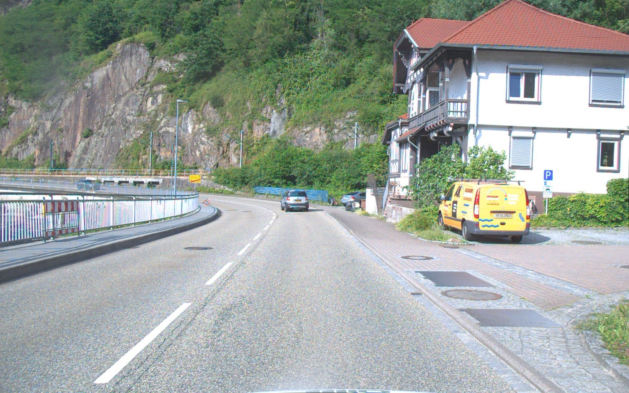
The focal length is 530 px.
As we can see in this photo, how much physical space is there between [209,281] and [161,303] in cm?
202

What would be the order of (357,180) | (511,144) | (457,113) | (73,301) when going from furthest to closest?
(357,180)
(457,113)
(511,144)
(73,301)

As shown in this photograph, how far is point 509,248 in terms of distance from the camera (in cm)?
1543

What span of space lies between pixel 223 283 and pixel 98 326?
3.34 metres

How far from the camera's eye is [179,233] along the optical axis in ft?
68.7

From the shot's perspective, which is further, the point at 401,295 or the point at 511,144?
the point at 511,144

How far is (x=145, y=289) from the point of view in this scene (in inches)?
347

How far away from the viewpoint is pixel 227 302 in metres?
7.80

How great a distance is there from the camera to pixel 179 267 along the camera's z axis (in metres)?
11.4

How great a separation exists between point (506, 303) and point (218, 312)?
408 cm

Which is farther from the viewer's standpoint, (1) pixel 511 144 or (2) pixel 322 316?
(1) pixel 511 144

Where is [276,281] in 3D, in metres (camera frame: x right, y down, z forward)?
(-0.81, 1.56, 9.82)

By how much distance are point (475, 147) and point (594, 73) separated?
22.7ft

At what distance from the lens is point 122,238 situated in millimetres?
15842

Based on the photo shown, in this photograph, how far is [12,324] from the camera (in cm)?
623

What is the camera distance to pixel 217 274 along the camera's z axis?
10.3 m

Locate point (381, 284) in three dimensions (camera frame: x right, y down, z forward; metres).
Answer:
(1.10, 1.54, 9.34)

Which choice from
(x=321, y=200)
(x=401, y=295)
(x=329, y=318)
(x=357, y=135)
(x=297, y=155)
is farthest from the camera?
(x=357, y=135)

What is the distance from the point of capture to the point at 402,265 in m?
11.8

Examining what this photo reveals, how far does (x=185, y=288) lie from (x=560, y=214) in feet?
59.3

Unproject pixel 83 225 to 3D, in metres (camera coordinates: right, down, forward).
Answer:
(-7.11, 0.92, 15.91)

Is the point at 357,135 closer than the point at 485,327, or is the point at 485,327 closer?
the point at 485,327

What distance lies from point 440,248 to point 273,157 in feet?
179
